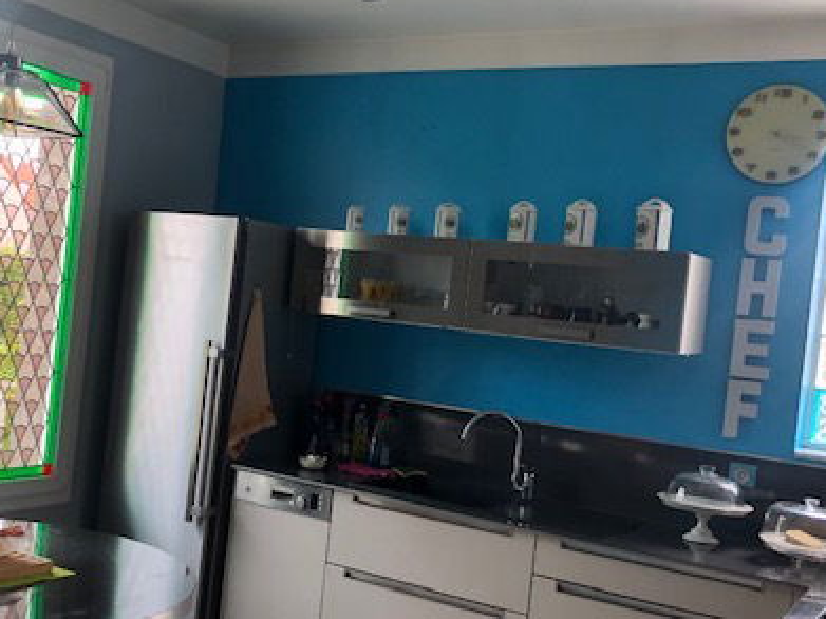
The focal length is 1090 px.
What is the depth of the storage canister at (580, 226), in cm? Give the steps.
Edge pixels: (580, 198), (580, 246)
Actual size ≈ 17.8 cm
Apparent size = 246 − 198 = 48 px
Distance = focal length × actual size ÷ apparent size = 1090 × 17.8 ÷ 48 = 404.2 cm
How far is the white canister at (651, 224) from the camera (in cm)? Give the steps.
Edge pixels: (653, 197), (653, 250)
Actual size ≈ 19.0 cm
Apparent size = 250 − 197 = 53 px
Distance = focal length × actual size ÷ apparent size = 1090 × 19.0 ÷ 53 = 390.8 cm
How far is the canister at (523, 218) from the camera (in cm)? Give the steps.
Edge pixels: (522, 200), (522, 242)
Actual size ≈ 16.0 cm
Apparent size = 242 − 200 = 42 px
Distance = focal length × actual size ÷ apparent size = 1090 × 16.0 ÷ 42 = 415.2 cm
